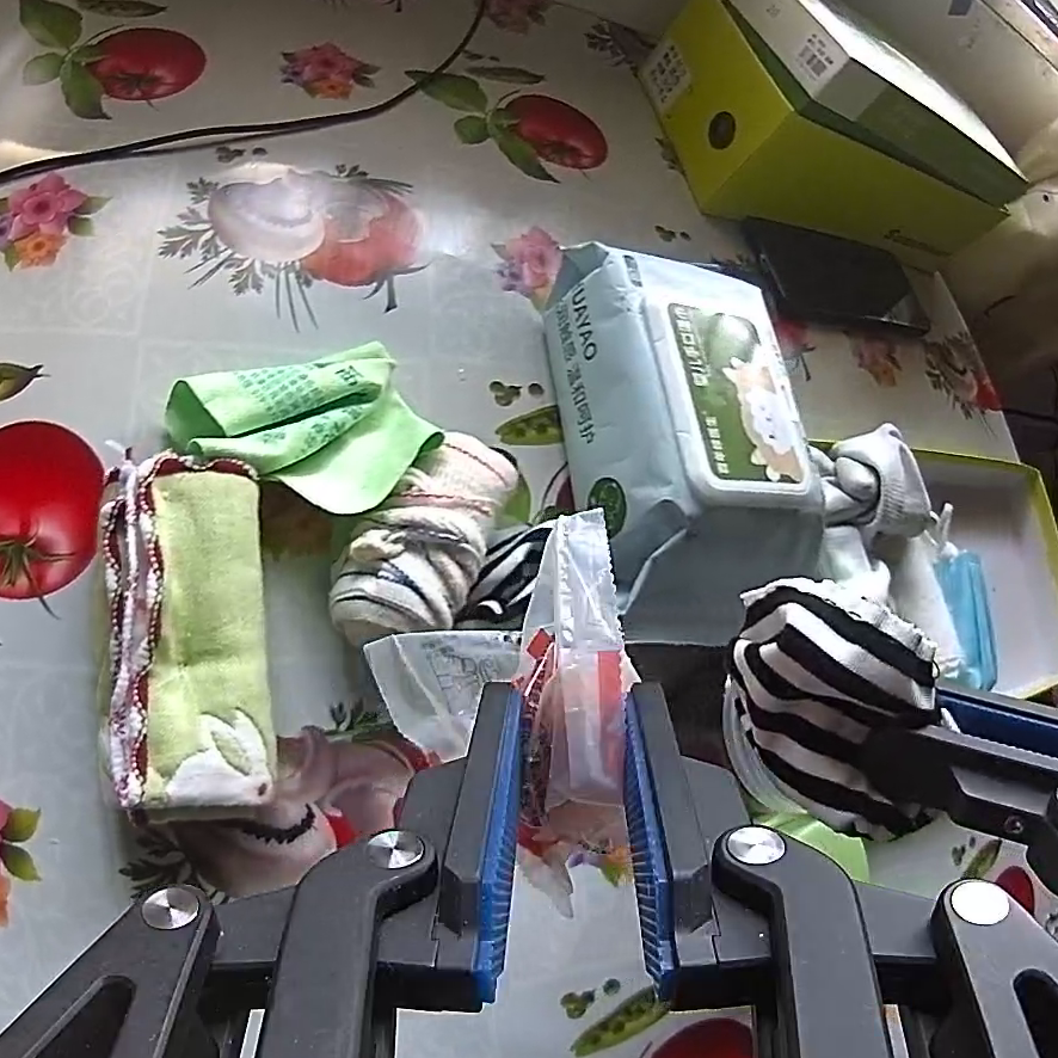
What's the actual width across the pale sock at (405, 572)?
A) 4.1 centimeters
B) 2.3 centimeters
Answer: A
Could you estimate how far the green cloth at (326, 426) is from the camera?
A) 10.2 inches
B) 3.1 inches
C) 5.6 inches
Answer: A
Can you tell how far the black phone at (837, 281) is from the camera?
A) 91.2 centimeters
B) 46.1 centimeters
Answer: B
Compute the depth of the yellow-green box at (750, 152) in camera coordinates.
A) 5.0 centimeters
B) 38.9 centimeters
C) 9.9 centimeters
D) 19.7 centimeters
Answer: B
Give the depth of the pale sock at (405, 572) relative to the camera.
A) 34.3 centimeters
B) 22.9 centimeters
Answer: B
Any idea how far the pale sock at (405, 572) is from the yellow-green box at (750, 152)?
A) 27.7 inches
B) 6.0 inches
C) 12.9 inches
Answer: C
